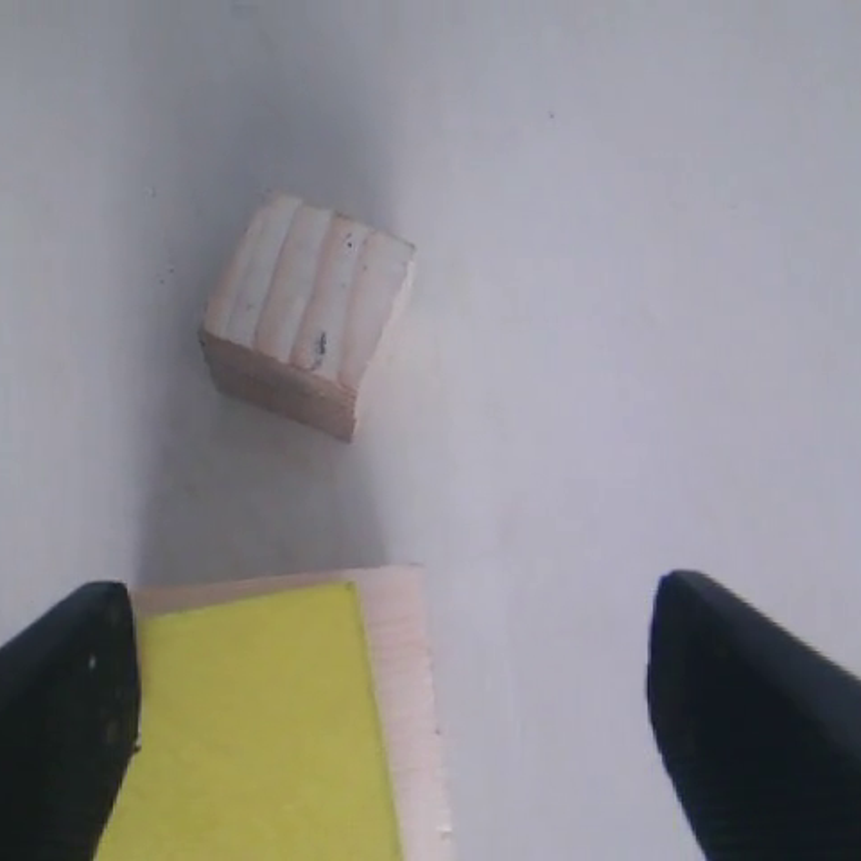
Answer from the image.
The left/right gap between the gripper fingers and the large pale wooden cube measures 21 mm left.
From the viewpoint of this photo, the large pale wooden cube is 255 mm away.
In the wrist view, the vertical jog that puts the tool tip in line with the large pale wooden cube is 11 mm up.
